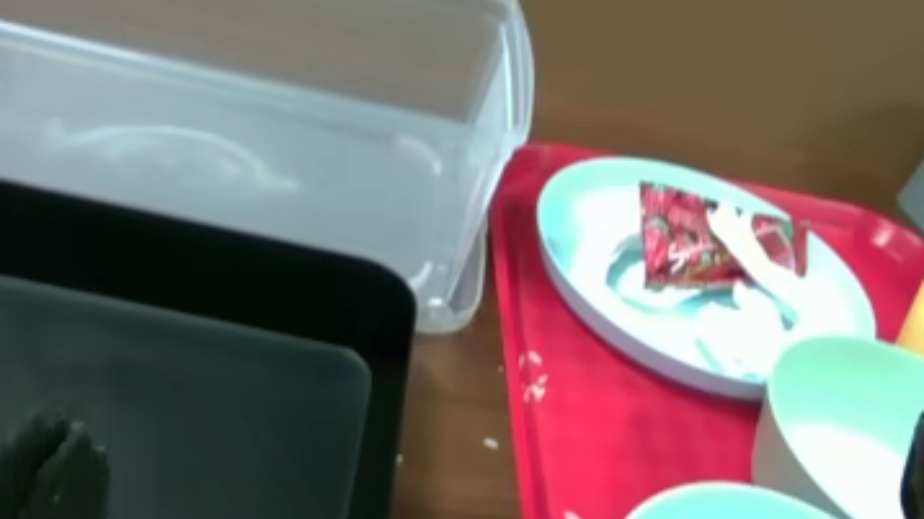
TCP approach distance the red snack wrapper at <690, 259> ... 27.9 cm
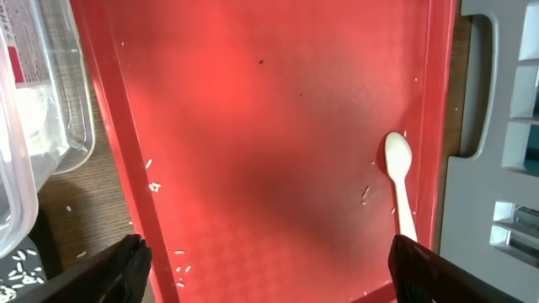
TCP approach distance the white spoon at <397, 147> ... 17.7 cm
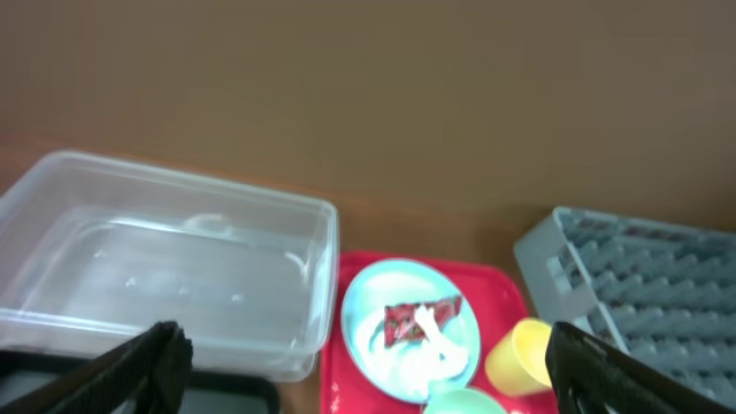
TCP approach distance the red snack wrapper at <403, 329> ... 26.3 cm
